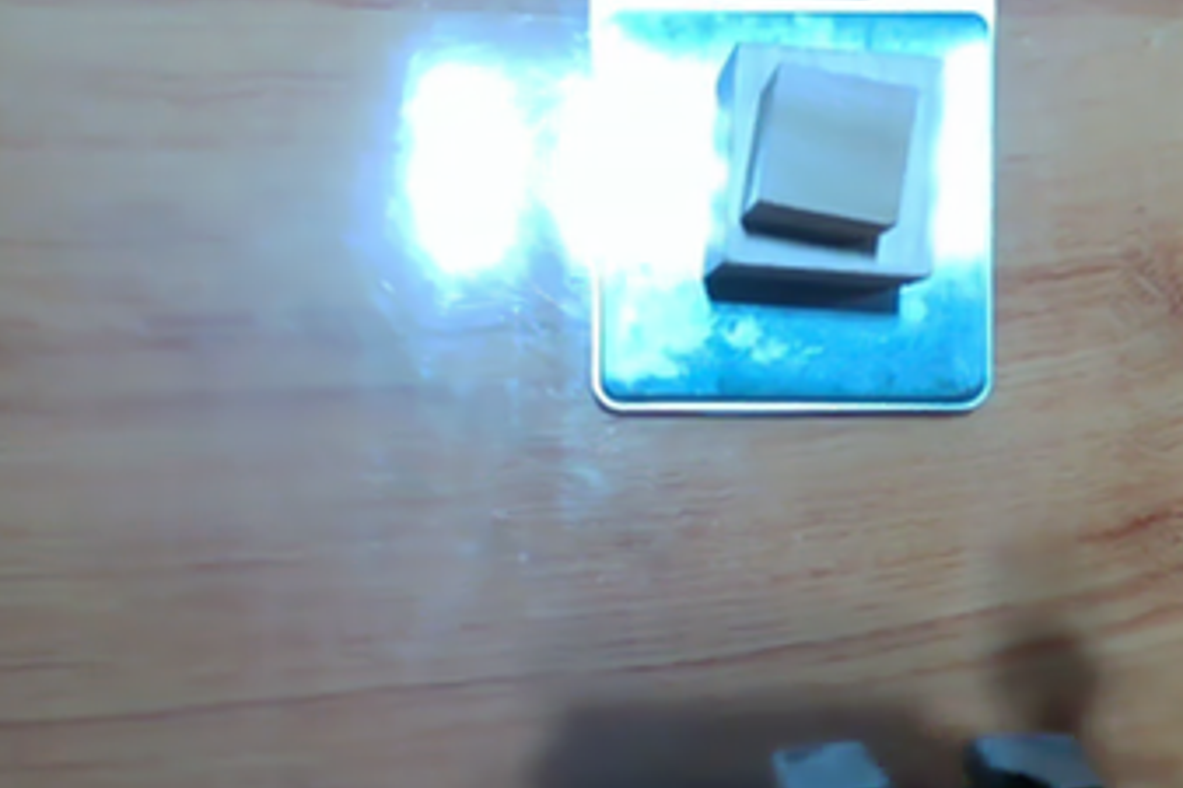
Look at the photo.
Edge to edge, how wide is the block at 831,141? Answer in meters. Reply in plain English. The width across the block at 831,141 works out to 0.032 m.
